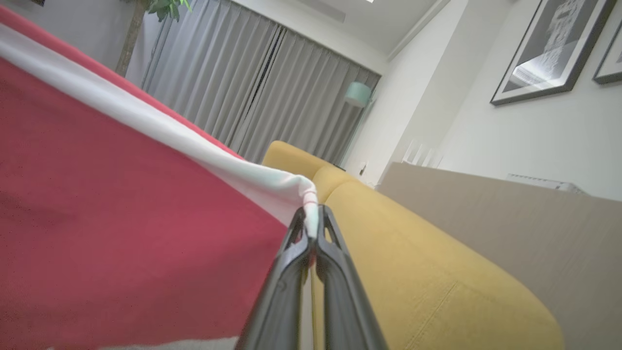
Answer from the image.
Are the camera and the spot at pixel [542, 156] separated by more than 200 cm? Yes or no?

no

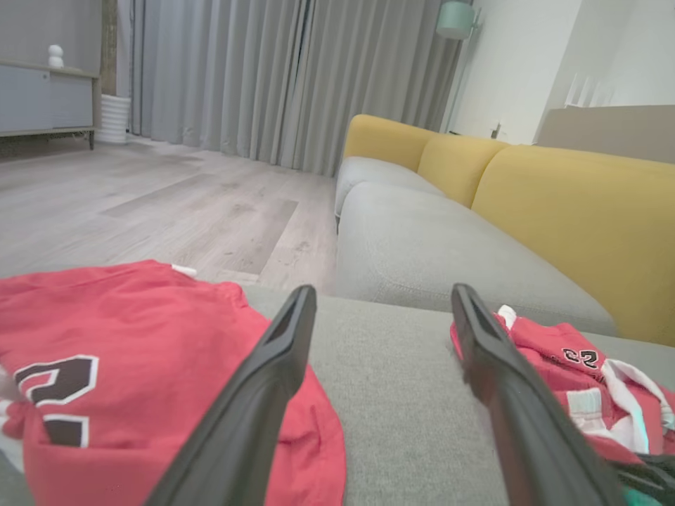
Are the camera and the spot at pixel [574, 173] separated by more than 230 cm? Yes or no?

no

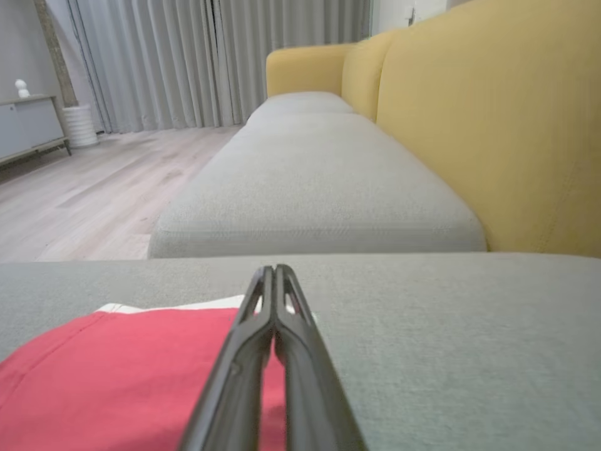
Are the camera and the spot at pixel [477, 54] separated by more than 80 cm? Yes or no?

no

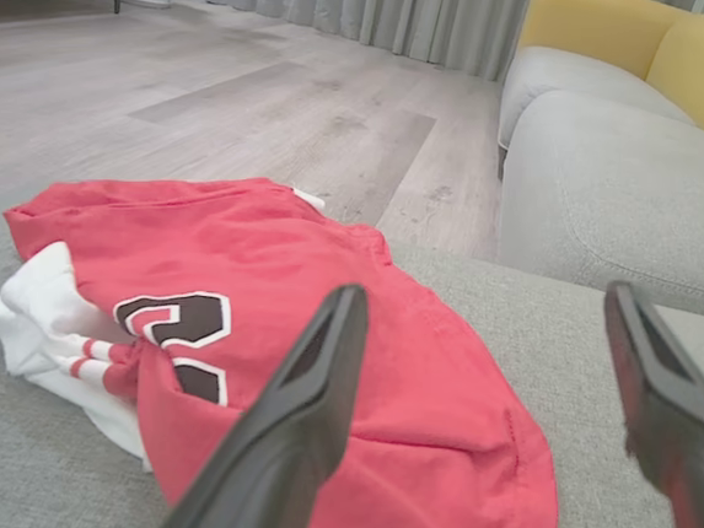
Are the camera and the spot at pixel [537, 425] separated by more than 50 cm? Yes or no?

no

